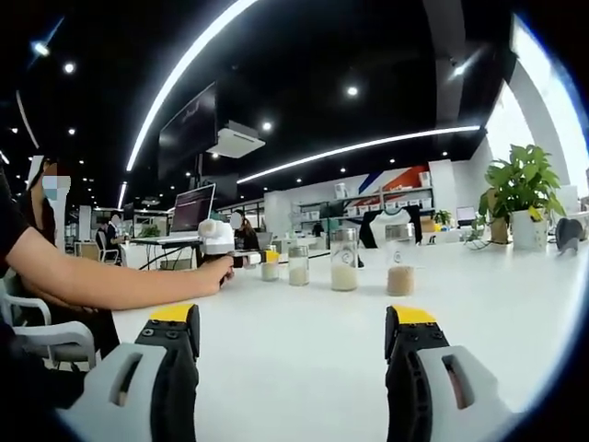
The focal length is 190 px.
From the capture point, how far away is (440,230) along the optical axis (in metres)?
2.13

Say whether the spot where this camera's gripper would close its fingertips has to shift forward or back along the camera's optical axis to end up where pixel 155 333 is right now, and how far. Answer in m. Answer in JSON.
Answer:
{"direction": "back", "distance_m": 0.063}

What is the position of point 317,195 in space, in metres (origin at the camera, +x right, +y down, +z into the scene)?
(0.746, -0.765, 5.895)

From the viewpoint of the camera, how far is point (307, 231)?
19.403 feet

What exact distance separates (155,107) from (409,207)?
291.4 centimetres

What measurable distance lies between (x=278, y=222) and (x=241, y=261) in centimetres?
558.5

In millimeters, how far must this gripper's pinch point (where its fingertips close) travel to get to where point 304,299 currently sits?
212

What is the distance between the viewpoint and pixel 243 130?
9.641 ft

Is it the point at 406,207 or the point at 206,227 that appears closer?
the point at 206,227

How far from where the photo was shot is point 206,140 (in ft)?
2.32

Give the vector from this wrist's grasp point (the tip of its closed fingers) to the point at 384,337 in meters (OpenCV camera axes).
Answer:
(0.085, 0.068, 0.034)

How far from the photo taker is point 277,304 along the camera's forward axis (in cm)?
30.4

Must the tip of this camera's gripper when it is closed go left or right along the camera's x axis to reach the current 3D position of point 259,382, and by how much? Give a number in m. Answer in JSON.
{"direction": "left", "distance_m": 0.037}

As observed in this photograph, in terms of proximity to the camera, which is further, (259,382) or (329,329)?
(329,329)

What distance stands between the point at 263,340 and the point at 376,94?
3402 mm

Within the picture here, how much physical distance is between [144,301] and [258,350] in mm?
223

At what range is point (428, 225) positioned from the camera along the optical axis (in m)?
2.25

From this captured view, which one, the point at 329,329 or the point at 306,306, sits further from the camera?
the point at 306,306

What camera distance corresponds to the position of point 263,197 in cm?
608.4

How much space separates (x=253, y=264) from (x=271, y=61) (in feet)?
8.52

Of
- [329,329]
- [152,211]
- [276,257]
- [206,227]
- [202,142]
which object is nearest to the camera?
[329,329]

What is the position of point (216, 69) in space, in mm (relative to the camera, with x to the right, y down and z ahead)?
(-1014, -2019, 1863)

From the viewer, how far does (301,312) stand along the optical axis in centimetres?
26.4

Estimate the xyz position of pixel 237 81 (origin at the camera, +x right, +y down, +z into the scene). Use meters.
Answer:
(-0.784, -1.995, 2.184)

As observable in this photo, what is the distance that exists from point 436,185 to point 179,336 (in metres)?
5.34

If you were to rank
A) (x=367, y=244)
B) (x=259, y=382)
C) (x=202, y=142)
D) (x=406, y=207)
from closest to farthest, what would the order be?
1. (x=259, y=382)
2. (x=202, y=142)
3. (x=406, y=207)
4. (x=367, y=244)

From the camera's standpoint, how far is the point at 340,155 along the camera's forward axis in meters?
4.75
